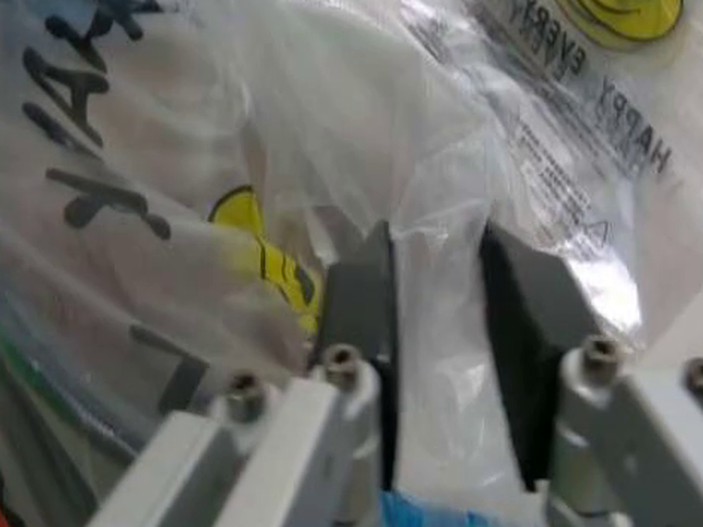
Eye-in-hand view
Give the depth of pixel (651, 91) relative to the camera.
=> 34.9 centimetres
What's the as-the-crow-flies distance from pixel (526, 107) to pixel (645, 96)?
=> 8.9 centimetres
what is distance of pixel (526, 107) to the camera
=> 39.7 centimetres
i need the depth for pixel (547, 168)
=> 39.3 centimetres
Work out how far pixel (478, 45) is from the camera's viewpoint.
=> 40.4 centimetres
